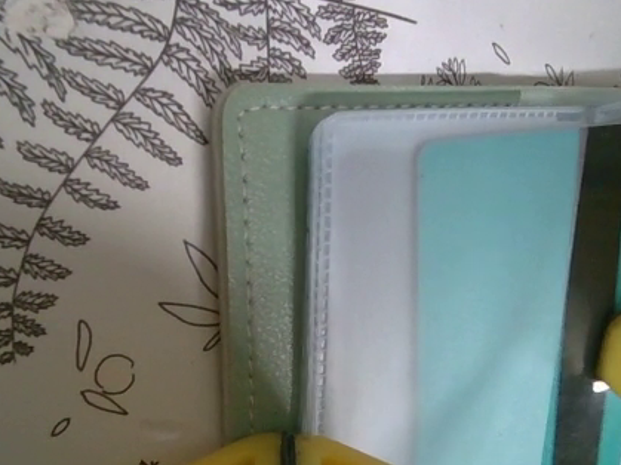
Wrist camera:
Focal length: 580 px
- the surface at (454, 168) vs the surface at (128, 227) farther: surface at (454, 168)
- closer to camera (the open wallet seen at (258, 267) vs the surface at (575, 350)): open wallet seen at (258, 267)
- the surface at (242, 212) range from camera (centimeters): 8
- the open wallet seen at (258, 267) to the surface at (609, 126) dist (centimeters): 7
